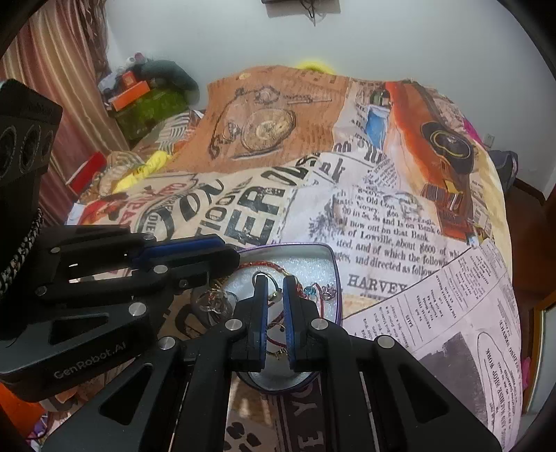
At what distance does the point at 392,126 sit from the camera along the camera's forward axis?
0.38 meters

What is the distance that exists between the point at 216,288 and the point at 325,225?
10.2 centimetres

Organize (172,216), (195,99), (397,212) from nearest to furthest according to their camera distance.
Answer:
(397,212)
(172,216)
(195,99)

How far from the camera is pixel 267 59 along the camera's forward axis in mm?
1006

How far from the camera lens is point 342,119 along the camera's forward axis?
35.9cm

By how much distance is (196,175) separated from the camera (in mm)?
420

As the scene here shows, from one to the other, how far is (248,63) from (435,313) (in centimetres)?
148.8

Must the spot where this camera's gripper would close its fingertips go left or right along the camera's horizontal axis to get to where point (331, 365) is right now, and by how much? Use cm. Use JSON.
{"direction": "right", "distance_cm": 1.8}

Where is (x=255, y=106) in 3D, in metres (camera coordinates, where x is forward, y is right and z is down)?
(0.447, -0.035, -0.291)

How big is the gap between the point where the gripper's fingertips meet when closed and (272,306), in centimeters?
1.2

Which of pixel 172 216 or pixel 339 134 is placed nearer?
pixel 172 216

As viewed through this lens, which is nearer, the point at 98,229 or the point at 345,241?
the point at 98,229

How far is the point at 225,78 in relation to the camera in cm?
49.3

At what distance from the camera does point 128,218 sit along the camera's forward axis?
24.9cm

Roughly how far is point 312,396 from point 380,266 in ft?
0.35

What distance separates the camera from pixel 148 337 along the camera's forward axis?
63mm

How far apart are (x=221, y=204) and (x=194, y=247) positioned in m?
0.09

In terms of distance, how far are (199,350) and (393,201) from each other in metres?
0.20

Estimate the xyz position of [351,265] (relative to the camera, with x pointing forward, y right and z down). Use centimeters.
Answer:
(15.7, 6.3, 2.8)

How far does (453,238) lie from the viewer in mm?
142

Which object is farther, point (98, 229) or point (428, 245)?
point (428, 245)

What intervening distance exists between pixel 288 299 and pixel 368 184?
22.7cm

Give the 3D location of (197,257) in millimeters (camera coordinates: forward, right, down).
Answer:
(113, -40, 15)

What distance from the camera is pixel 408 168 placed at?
12.72 inches

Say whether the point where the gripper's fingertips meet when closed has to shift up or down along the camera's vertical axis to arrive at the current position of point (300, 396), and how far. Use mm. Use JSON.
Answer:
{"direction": "down", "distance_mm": 68}

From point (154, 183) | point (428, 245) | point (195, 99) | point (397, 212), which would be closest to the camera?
point (428, 245)

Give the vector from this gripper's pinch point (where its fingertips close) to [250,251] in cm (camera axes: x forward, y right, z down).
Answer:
(2.5, -1.6, -2.1)
